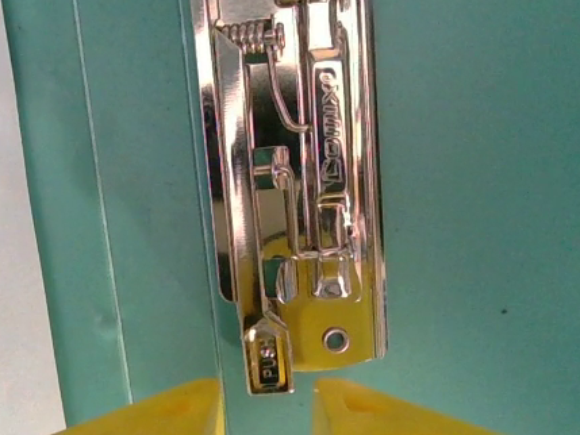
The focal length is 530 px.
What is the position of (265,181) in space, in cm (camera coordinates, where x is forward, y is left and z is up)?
(10.5, 0.5, 0.7)

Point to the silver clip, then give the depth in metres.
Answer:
[299,154], 0.104 metres

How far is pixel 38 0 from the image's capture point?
9.8 cm

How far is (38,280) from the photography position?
0.11 metres

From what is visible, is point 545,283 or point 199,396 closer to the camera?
point 199,396

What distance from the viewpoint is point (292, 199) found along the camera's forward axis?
0.11m

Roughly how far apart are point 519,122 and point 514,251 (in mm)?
27

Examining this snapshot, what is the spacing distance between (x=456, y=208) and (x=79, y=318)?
0.08 metres

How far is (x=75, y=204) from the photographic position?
105mm

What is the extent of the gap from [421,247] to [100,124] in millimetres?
70

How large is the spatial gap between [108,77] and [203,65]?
19 mm

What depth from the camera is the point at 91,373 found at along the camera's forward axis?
4.39 inches

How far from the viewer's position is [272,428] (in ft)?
0.38

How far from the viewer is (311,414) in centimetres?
11.8

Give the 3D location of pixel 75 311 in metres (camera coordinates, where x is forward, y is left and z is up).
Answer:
(0.109, 0.045, -0.020)

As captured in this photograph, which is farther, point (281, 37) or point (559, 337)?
point (559, 337)

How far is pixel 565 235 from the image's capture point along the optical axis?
0.12 m
